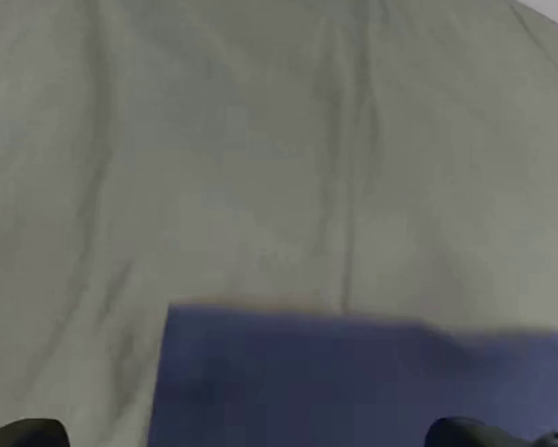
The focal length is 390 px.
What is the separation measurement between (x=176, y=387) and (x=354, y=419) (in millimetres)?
68

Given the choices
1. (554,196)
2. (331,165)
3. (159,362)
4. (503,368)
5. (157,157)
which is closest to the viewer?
(159,362)

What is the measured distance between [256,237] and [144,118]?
98 millimetres

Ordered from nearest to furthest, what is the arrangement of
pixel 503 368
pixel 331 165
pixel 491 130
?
pixel 503 368 < pixel 331 165 < pixel 491 130

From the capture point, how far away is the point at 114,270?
0.496ft

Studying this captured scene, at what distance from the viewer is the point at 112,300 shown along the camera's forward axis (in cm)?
14.4

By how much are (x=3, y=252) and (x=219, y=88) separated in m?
0.159

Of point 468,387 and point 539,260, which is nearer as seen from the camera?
point 468,387

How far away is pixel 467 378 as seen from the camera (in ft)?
0.496

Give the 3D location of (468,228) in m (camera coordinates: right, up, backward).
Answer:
(0.110, -0.001, -0.209)

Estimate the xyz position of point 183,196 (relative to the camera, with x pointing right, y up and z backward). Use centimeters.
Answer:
(-4.5, 1.3, -18.0)

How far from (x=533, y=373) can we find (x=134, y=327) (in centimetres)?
18.7

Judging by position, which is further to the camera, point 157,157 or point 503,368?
point 157,157

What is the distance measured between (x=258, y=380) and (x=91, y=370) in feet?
0.207

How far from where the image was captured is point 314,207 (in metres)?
0.192

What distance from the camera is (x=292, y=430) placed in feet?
0.418

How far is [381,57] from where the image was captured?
1.004 ft

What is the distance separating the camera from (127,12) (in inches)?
11.09

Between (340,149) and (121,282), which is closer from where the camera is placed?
(121,282)

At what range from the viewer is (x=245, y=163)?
20.1 cm

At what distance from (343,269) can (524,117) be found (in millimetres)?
275

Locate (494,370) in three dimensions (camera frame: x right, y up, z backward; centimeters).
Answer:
(10.2, -6.6, -15.6)

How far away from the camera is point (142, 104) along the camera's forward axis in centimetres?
21.4
